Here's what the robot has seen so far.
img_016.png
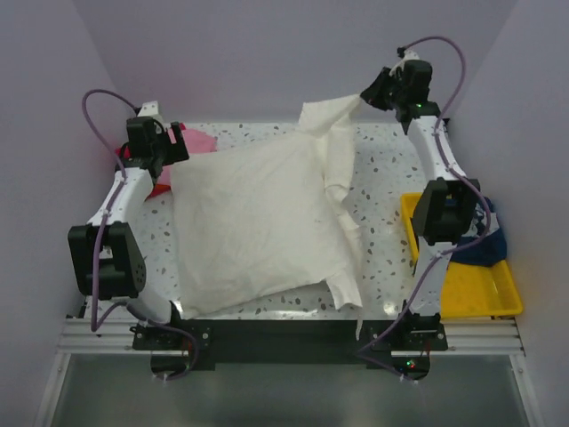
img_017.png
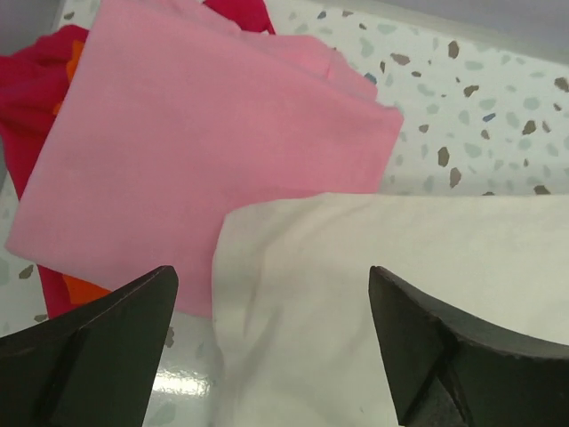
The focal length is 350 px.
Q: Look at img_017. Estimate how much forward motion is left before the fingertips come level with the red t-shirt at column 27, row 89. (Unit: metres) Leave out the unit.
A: 0.160
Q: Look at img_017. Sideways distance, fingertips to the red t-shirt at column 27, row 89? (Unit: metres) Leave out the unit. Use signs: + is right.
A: -0.186
